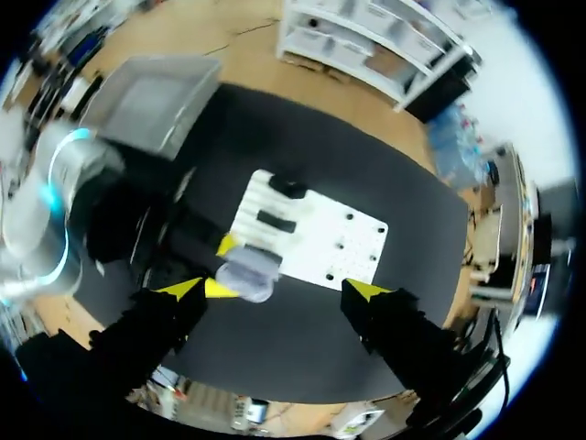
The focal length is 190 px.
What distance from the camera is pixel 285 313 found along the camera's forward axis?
33.1cm

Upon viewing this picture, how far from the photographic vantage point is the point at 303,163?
1.209 ft

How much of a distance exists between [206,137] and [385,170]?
395mm

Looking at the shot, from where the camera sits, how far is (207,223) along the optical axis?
0.537ft

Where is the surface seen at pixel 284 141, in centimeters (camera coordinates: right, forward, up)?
(0.6, 37.0, 14.5)

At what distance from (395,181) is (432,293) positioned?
1.070ft

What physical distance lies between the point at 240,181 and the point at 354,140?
265 millimetres

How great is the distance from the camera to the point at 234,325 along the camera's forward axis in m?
0.32

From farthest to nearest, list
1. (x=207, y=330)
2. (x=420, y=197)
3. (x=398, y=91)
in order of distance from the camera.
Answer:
(x=398, y=91)
(x=420, y=197)
(x=207, y=330)

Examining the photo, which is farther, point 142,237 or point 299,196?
point 299,196

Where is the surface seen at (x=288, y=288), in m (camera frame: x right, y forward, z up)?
(0.014, 0.337, -0.136)

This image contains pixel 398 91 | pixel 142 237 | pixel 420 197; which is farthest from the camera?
pixel 398 91

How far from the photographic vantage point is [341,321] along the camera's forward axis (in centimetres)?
34.0

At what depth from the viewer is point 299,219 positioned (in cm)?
34.8

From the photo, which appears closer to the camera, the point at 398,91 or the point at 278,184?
the point at 278,184

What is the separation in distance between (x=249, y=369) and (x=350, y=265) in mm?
306

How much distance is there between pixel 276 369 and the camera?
31.1cm

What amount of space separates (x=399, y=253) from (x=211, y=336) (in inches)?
17.17

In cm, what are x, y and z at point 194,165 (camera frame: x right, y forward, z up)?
(-16.9, 34.3, 9.5)

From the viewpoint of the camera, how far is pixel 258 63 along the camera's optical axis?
1258 millimetres

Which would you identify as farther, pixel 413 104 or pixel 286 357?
pixel 413 104

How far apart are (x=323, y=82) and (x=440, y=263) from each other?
152.0cm

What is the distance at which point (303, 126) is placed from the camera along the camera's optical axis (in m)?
0.38
